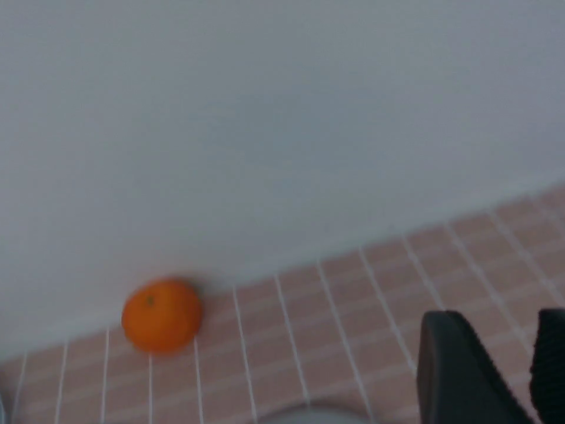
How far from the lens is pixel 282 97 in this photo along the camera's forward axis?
18.04 inches

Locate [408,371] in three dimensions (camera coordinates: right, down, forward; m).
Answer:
(0.111, 0.140, 0.468)

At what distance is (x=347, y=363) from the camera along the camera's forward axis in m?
0.49

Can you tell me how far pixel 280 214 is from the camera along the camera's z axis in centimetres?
54.3

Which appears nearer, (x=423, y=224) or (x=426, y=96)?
(x=426, y=96)

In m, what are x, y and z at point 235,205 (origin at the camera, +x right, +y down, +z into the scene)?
(-0.046, -0.007, 0.525)

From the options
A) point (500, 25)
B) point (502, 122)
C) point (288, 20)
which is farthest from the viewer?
point (502, 122)

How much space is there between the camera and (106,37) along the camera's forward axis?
0.40 metres

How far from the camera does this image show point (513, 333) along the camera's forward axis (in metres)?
0.47

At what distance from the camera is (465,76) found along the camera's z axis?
48.3cm

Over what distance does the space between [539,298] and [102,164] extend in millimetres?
411

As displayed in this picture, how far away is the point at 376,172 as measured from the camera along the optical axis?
20.99 inches

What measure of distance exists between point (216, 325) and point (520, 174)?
36.3 centimetres

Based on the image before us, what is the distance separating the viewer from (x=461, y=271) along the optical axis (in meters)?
0.54

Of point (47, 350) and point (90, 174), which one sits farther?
point (47, 350)

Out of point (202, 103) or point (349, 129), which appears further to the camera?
point (349, 129)

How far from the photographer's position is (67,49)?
40.0 cm

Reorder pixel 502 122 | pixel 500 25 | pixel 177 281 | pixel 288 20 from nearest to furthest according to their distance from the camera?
pixel 288 20
pixel 500 25
pixel 502 122
pixel 177 281

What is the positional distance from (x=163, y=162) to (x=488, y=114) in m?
0.31

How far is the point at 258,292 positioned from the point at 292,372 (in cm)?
11.3

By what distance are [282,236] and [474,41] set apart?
259 millimetres

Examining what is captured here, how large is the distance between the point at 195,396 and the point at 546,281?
34.9 centimetres

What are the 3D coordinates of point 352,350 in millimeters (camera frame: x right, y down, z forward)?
(66, 130, 499)
